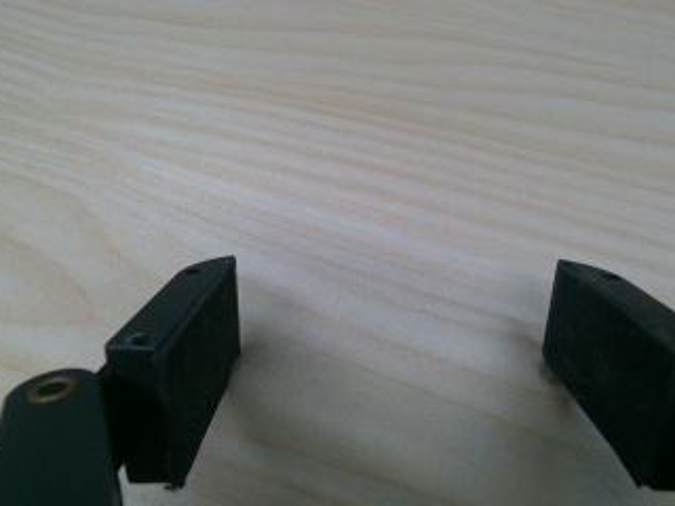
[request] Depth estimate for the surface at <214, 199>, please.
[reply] 127 millimetres
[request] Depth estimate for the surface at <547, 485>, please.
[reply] 89 millimetres
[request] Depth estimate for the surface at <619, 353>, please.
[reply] 68 millimetres
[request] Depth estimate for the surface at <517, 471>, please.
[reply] 91 millimetres
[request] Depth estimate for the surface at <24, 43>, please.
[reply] 163 millimetres
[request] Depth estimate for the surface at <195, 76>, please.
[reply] 153 millimetres
